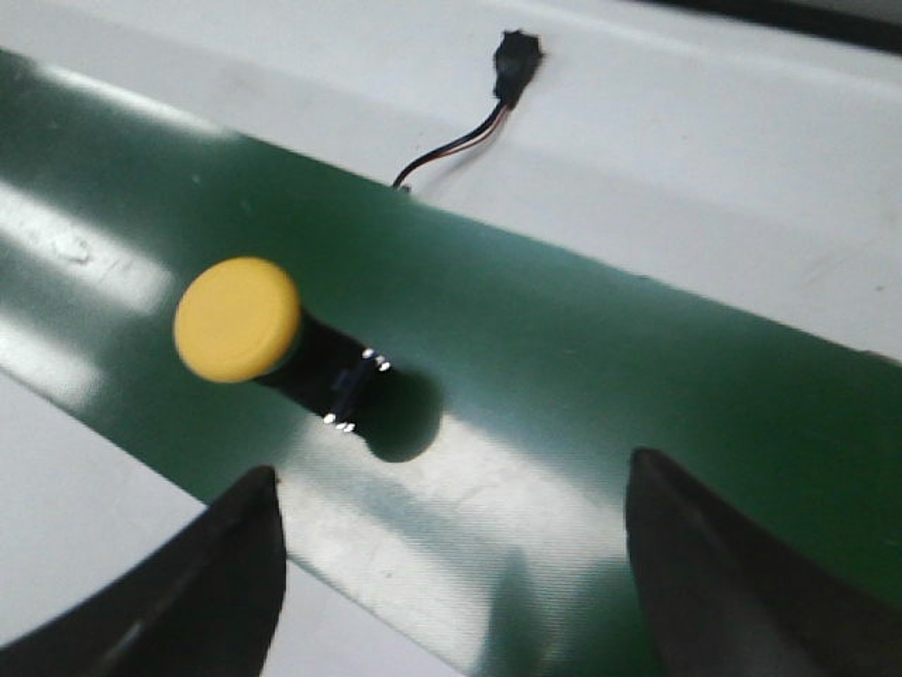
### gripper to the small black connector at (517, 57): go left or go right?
Right.

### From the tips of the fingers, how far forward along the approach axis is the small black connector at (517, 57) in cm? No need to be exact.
29 centimetres.

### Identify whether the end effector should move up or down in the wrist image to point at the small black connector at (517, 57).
Up.

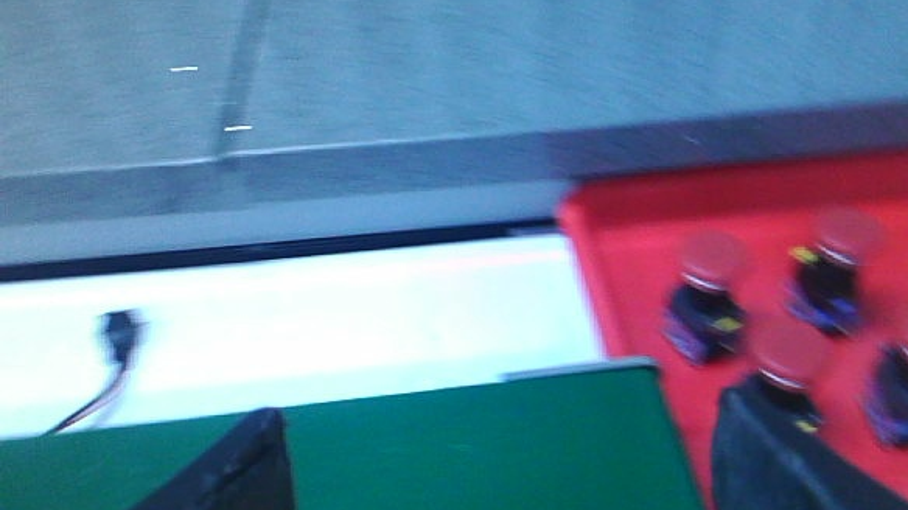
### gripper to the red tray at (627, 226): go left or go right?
Right.

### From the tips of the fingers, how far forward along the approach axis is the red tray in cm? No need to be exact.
41 centimetres.

